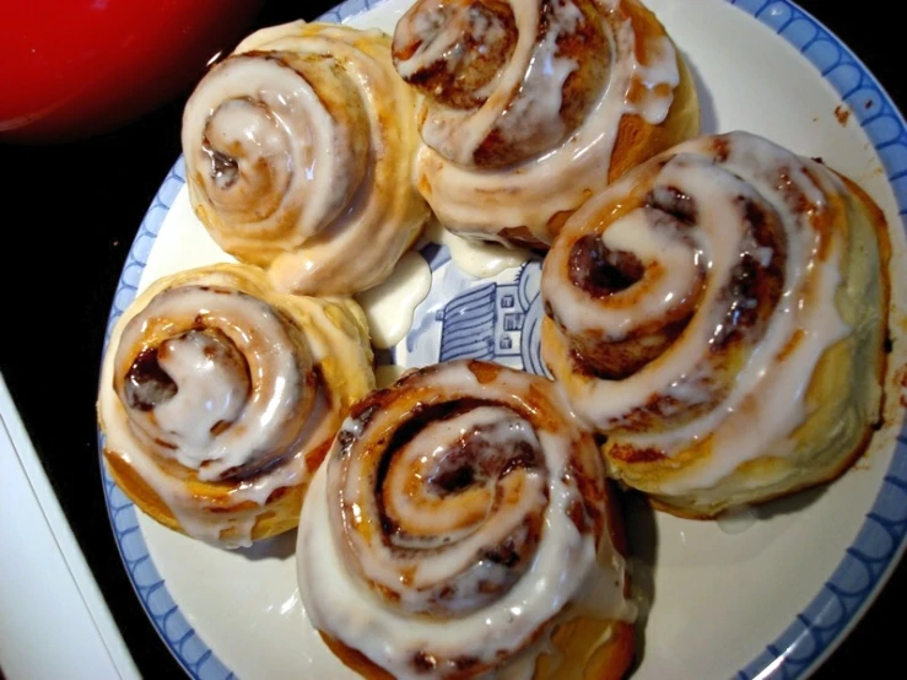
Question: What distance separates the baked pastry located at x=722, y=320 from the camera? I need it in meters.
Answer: 0.356 m.

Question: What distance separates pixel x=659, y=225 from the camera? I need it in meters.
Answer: 0.372 m.

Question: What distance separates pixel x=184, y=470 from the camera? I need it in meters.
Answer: 0.430 m.

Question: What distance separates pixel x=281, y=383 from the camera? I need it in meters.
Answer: 0.419 m.

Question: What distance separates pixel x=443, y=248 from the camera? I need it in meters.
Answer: 0.477 m.

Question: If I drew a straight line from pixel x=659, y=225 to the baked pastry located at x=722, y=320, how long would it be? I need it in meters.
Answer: 0.033 m.

